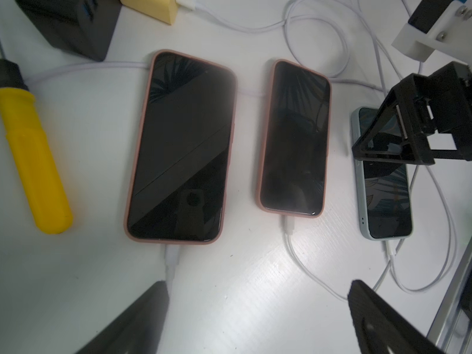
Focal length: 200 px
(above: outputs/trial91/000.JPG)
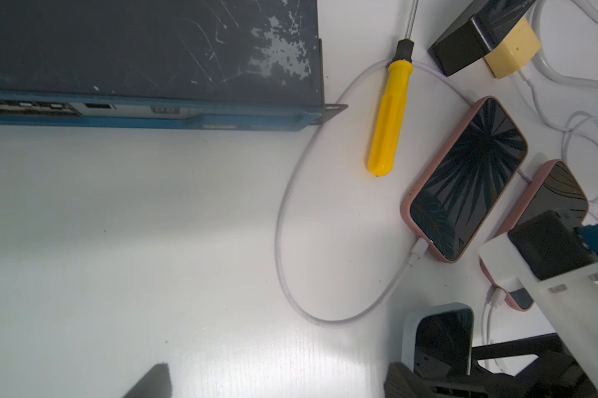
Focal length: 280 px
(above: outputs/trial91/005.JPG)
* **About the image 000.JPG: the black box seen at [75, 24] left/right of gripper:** left
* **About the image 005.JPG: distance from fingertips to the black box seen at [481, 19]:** 0.282 metres
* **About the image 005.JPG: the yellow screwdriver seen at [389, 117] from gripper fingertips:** 0.206 metres
